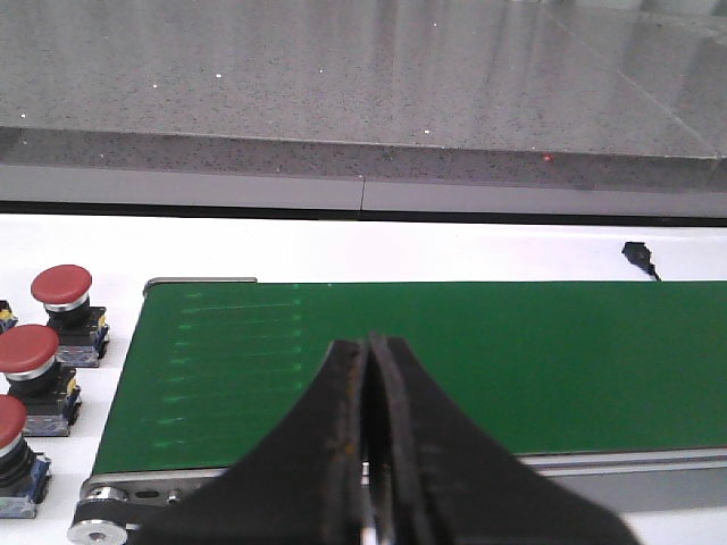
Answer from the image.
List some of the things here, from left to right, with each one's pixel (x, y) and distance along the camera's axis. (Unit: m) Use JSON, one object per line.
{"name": "red and black button", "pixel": [13, 413], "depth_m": 0.306}
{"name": "red and black button", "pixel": [27, 353], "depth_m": 0.338}
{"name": "red and black button", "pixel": [61, 287], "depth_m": 0.385}
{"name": "green board", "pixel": [210, 368], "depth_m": 0.349}
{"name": "small black tool", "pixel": [637, 253], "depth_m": 0.594}

